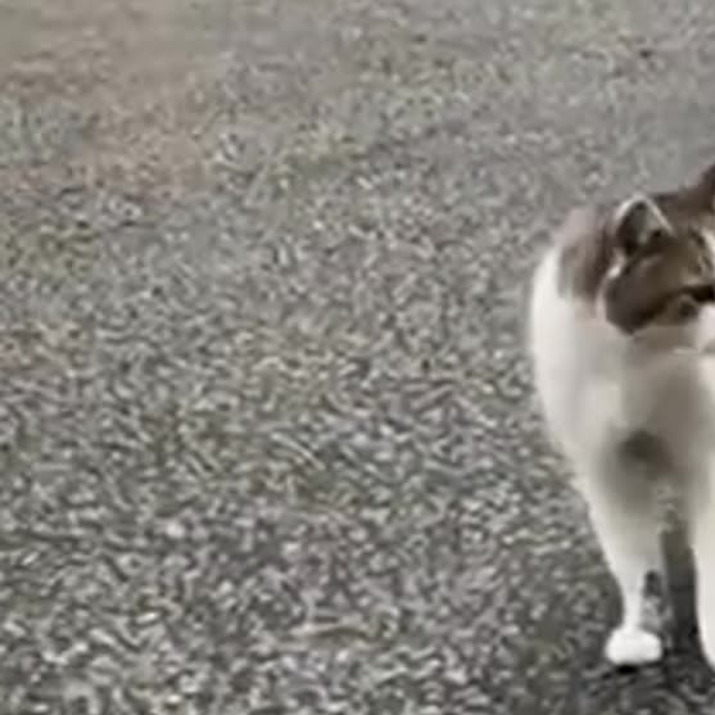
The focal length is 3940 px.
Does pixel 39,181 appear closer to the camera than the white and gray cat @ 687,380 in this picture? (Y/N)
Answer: N
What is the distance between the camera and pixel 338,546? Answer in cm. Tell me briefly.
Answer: The distance from the camera to pixel 338,546 is 274.1 cm.
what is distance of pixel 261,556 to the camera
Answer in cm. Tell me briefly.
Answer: From the lens, pixel 261,556 is about 273.5 cm away.
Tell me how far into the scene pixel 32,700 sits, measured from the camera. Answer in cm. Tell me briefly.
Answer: The camera sees pixel 32,700 at a depth of 253.1 cm.
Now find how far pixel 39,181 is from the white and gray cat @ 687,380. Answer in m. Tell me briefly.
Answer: The Euclidean distance from the white and gray cat @ 687,380 to pixel 39,181 measures 1.411 m.
